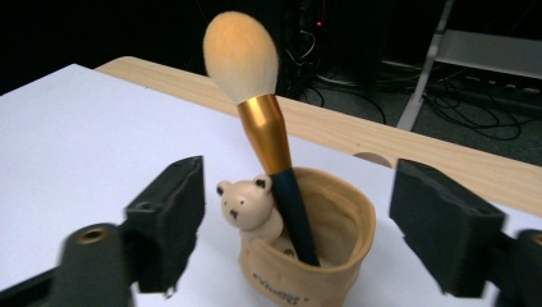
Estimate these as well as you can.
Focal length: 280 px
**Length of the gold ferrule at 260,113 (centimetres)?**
4.6

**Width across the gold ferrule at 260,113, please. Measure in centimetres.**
2.1

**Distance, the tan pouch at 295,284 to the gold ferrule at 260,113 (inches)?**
3.8

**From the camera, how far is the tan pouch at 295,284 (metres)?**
0.150

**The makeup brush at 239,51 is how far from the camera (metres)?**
0.150

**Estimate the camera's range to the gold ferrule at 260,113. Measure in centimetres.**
16.0

